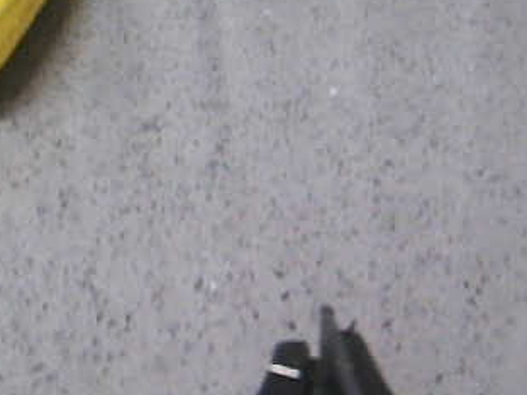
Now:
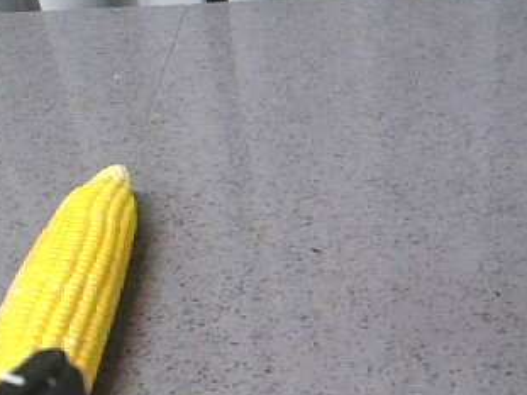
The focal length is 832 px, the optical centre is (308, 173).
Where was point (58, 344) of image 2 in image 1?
out of view
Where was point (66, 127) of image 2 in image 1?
out of view
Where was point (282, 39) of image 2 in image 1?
out of view
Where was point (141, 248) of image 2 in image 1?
out of view
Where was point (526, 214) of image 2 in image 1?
out of view
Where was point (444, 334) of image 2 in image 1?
[424, 35]
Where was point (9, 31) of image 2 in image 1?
out of view
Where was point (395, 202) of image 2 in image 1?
out of view
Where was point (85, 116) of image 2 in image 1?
out of view
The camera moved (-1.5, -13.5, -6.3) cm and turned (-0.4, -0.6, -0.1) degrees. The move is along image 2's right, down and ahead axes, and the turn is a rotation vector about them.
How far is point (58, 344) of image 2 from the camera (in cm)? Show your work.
Same point in image 1: out of view, so can't triangulate
Depth by eye: about 35.3 cm
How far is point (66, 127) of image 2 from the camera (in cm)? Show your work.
Same point in image 1: out of view, so can't triangulate
Depth by eye: about 58.6 cm
